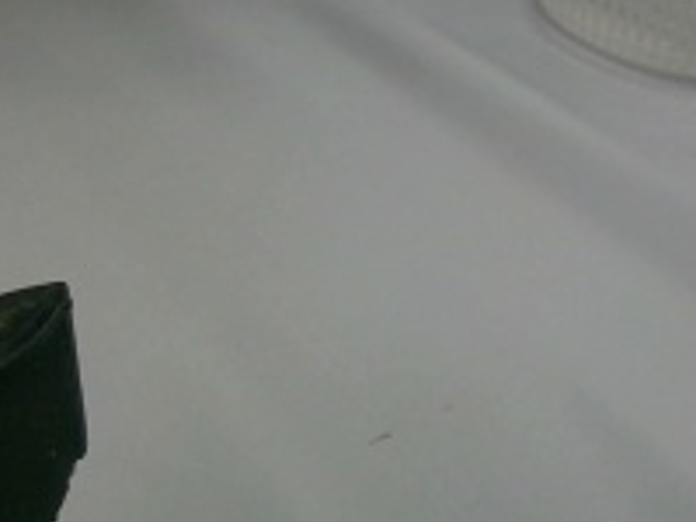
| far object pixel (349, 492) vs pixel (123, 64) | pixel (123, 64) |
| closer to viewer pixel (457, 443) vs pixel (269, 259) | pixel (457, 443) |
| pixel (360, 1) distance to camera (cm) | 36.6 |
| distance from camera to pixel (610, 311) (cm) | 21.4 |
